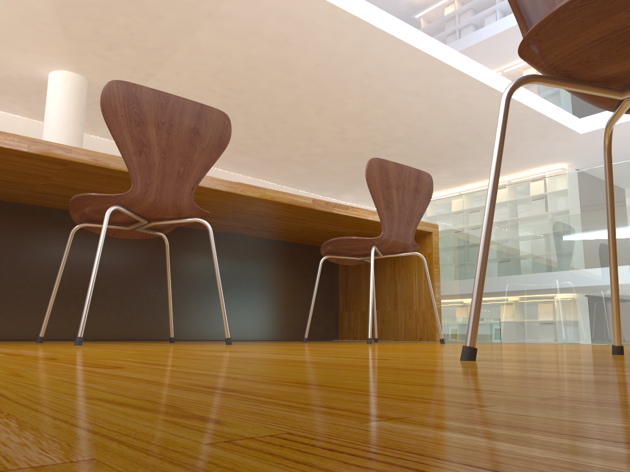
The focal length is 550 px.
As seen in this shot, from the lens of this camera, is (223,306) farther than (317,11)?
No

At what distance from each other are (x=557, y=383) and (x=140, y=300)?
241 centimetres

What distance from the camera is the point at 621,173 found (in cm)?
233

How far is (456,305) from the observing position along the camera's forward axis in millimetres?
2807

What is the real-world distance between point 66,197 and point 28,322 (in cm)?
54

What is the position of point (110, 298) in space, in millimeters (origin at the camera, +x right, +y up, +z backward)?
(-916, -282, -2442)

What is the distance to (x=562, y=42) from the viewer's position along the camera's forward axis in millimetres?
638

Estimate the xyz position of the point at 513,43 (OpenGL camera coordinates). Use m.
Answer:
(3.24, 3.15, -8.92)

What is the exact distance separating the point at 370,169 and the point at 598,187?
1094mm

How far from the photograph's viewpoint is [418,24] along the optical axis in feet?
41.9

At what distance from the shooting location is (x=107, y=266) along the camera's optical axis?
2454 mm

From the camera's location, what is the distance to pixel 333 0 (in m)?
5.10

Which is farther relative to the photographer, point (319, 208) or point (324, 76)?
point (324, 76)

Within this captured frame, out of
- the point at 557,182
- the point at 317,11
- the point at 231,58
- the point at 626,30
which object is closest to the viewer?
the point at 626,30

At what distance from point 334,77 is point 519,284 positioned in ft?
14.5

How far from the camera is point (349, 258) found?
2250 millimetres

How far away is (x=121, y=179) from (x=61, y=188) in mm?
295

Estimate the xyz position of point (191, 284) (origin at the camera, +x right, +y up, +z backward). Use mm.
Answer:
(-614, -242, -2704)

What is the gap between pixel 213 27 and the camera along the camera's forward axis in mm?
5522

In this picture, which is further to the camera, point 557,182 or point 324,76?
point 324,76

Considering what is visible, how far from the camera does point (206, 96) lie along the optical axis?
22.6 ft

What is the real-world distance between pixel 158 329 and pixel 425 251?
139cm

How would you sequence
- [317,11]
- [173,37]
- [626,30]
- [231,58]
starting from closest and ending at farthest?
[626,30] < [317,11] < [173,37] < [231,58]
